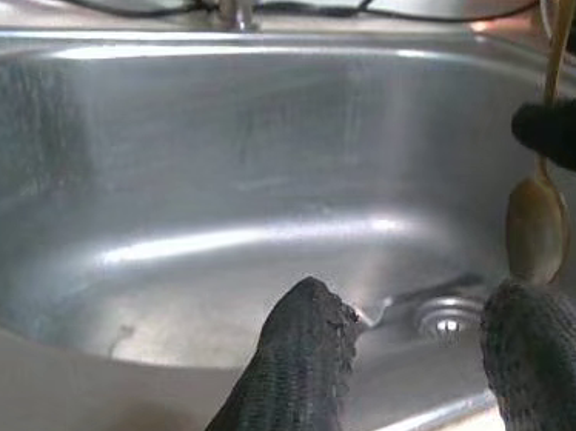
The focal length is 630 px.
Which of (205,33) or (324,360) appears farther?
(205,33)

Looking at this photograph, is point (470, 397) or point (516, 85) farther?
point (516, 85)

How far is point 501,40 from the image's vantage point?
59.6 centimetres

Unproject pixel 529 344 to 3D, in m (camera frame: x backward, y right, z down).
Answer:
(-0.077, 0.032, 0.017)

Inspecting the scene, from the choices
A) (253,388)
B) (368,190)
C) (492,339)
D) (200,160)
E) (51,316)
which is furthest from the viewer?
(368,190)

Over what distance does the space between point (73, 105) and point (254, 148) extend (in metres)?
0.145

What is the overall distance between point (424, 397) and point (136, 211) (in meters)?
0.386

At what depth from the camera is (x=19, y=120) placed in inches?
16.57

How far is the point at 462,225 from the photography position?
0.585 metres

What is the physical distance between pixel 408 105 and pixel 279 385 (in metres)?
0.519

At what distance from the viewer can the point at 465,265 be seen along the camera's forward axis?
0.565 m

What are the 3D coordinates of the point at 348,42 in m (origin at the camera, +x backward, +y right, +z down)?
(-0.539, 0.053, -0.147)

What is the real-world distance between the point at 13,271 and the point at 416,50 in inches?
14.56

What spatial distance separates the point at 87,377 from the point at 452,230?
48.2cm

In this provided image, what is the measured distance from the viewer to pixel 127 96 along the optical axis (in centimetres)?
46.4

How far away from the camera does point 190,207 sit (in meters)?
0.523

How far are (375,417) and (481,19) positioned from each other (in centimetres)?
62.6

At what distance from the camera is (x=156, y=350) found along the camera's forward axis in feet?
1.458

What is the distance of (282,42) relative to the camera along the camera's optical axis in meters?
0.514

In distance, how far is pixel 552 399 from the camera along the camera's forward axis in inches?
2.62

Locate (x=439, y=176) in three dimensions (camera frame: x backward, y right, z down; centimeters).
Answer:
(-58.7, 14.7, -3.7)

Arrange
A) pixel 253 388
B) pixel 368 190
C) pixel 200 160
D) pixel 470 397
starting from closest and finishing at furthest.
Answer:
1. pixel 253 388
2. pixel 470 397
3. pixel 200 160
4. pixel 368 190

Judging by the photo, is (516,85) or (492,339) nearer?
(492,339)
